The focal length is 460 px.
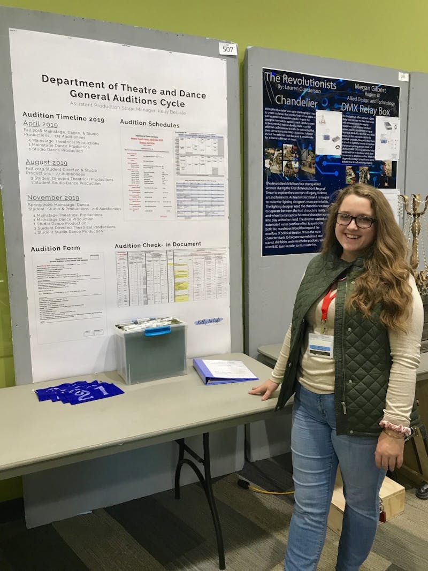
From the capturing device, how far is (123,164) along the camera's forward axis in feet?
6.92

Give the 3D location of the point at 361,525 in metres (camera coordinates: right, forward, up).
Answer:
(0.51, 1.58, -0.83)

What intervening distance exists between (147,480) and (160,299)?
0.97 metres

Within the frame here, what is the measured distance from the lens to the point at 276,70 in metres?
2.39

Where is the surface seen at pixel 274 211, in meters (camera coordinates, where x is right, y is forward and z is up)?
(0.33, 2.51, 0.41)

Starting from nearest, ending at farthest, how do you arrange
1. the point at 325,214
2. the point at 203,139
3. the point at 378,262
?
the point at 378,262 → the point at 203,139 → the point at 325,214

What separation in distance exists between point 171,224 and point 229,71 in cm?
83

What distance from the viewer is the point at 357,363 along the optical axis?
1482 millimetres

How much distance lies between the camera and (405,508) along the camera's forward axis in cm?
233

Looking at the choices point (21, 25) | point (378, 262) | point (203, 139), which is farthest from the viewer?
point (203, 139)

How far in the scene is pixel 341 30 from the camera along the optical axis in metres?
2.64

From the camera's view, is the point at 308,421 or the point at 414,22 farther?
the point at 414,22

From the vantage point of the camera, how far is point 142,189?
85.0 inches

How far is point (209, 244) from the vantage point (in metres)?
2.35

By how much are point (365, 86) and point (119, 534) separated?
8.96 feet

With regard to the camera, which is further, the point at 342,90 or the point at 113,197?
the point at 342,90

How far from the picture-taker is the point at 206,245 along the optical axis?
234 cm

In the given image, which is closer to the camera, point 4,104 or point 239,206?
point 4,104

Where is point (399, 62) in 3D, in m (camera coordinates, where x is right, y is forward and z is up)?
(1.17, 2.87, 1.40)

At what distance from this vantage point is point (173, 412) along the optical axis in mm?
1717

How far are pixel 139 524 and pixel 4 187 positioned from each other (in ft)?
5.48

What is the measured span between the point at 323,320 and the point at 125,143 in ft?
4.01

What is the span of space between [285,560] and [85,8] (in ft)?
7.82
